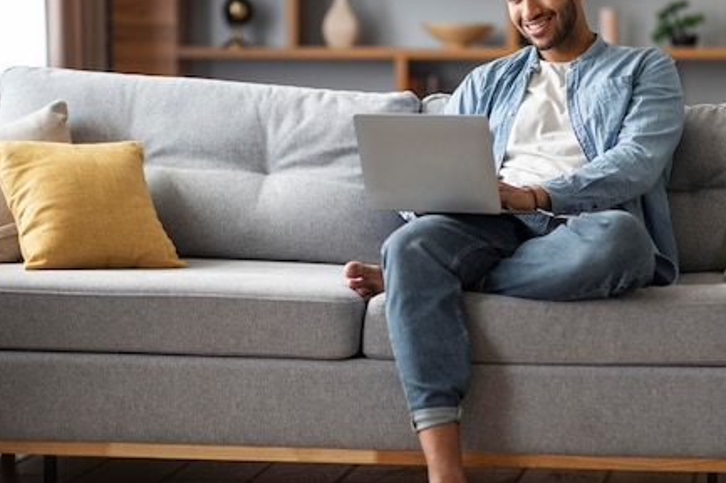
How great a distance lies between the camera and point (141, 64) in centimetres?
637

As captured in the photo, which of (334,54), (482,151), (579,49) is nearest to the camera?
(482,151)

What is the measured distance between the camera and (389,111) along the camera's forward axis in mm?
3599

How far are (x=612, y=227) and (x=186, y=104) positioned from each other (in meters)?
1.23

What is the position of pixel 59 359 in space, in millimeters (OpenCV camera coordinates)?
(-584, 228, 3059)

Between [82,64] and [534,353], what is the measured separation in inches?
137

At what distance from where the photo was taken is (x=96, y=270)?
3246mm

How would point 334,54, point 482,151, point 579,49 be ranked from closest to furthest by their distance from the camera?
point 482,151 < point 579,49 < point 334,54

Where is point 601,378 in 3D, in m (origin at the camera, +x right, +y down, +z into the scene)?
(0.43, 0.25, 2.87)

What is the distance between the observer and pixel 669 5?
20.4ft

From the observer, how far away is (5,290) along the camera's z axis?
3088 mm

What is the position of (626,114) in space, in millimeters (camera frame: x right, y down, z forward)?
(538, -259, 3205)

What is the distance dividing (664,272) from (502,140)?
0.47 metres

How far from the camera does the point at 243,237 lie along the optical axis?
356 cm

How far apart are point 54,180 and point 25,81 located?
1.66 ft

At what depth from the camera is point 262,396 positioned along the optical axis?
2.99 meters

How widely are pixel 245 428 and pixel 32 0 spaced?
303cm

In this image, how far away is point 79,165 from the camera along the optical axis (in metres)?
3.39

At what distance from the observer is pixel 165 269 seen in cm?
332

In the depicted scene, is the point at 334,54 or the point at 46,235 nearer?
the point at 46,235

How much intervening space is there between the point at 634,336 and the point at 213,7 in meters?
4.11

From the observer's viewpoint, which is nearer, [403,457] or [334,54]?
[403,457]

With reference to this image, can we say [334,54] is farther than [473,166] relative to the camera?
Yes
